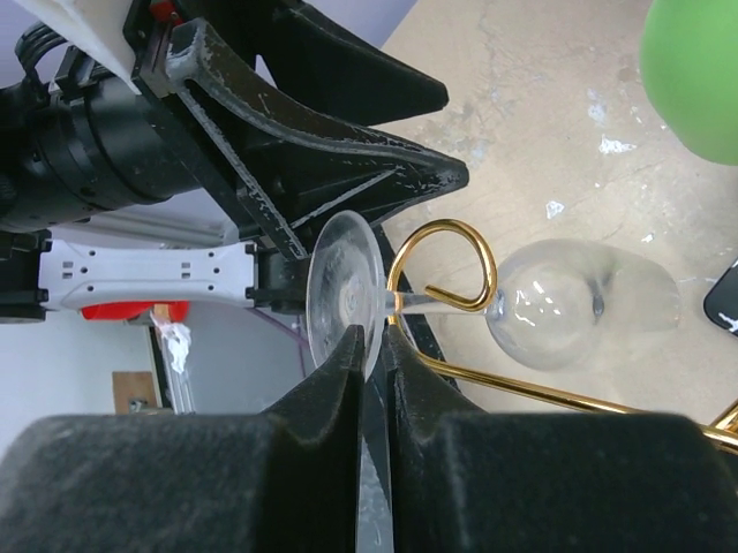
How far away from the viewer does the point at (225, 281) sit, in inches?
18.0

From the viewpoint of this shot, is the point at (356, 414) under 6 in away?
yes

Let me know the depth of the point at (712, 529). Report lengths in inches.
1.2

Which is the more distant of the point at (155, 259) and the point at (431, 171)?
point at (155, 259)

